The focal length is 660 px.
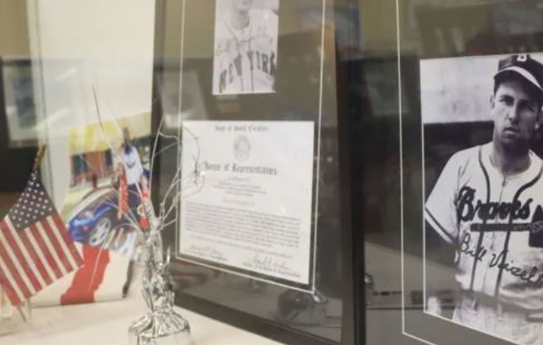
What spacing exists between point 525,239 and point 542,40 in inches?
7.3

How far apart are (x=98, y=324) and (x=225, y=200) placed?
28 centimetres

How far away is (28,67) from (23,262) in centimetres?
116

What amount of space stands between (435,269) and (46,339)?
603 mm

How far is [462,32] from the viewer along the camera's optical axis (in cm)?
65

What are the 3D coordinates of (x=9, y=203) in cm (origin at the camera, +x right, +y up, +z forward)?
(-78, -9, 199)

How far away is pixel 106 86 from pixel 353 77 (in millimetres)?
891

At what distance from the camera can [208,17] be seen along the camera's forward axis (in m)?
1.02

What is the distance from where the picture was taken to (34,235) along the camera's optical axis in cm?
104

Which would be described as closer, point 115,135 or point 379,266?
point 379,266

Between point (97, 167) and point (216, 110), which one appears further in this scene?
point (97, 167)

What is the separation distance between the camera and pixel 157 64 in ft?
3.74

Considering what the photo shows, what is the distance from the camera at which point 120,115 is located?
144 cm

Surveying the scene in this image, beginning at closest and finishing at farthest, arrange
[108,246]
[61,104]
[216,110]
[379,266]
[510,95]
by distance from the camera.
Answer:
[510,95], [379,266], [216,110], [108,246], [61,104]

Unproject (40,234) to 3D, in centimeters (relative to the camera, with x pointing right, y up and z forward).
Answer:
(-36, -10, 104)

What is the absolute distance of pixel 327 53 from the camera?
0.86 meters

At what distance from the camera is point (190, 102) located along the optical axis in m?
1.06

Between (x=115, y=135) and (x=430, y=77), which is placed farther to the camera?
(x=115, y=135)

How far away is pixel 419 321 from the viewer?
0.72 m

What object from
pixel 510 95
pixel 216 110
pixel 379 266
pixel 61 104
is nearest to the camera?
pixel 510 95

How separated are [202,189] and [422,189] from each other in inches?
16.7

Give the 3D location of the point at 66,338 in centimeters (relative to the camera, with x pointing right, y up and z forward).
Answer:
(-30, -25, 98)

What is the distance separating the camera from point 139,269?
130cm
